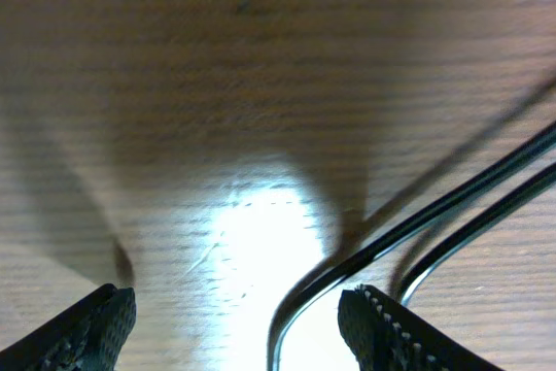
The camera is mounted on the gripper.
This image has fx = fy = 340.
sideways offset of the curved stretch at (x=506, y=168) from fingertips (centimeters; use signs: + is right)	6.9
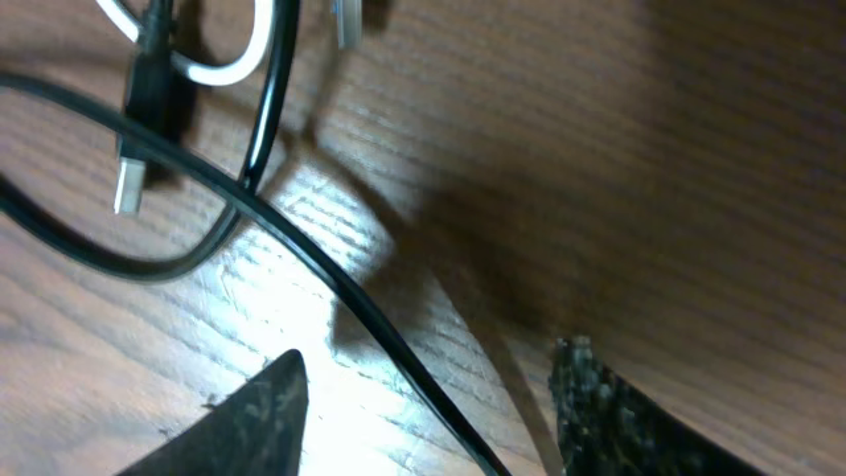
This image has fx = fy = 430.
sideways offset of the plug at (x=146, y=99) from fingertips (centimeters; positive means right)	-5.9
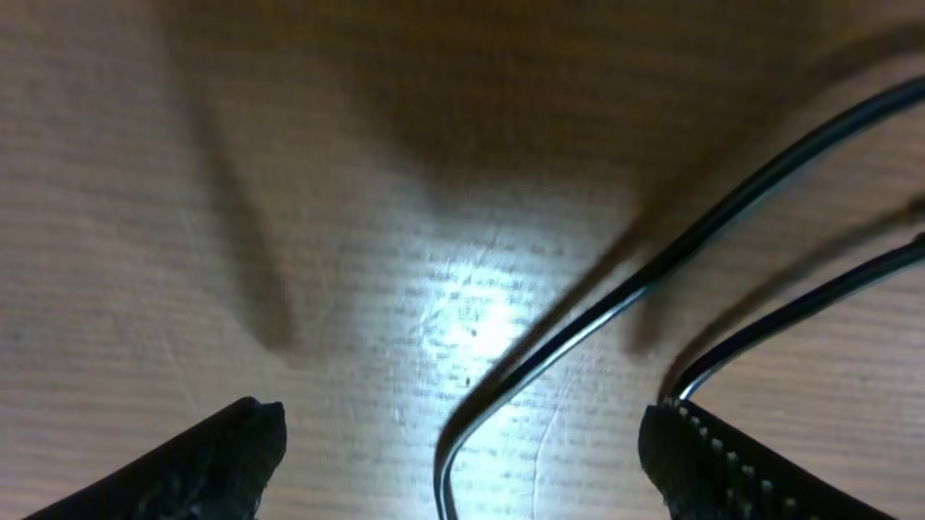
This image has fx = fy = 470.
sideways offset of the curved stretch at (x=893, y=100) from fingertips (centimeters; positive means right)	7.4
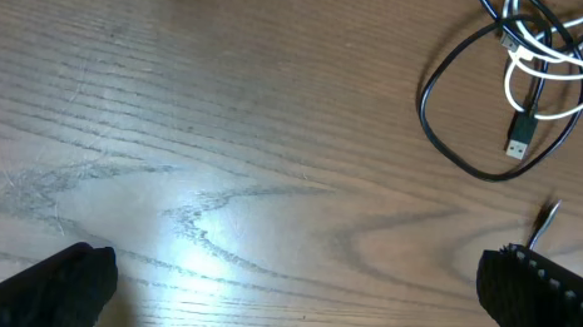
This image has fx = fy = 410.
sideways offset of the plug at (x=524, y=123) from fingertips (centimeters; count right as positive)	16.8
